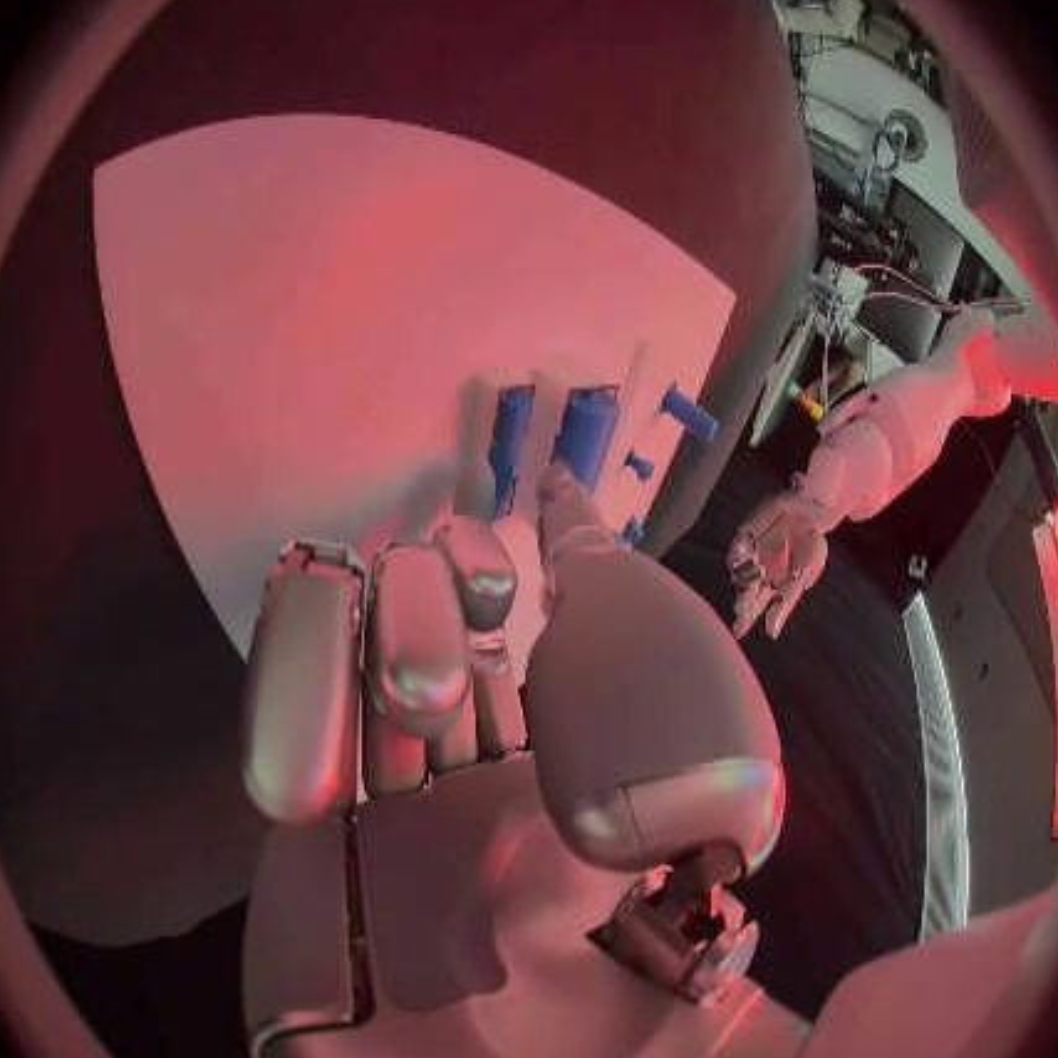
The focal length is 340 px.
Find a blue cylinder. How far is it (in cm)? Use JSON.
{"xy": [590, 417], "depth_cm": 13.9}
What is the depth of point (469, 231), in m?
0.086
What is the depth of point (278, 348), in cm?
6.8
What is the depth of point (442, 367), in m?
0.109
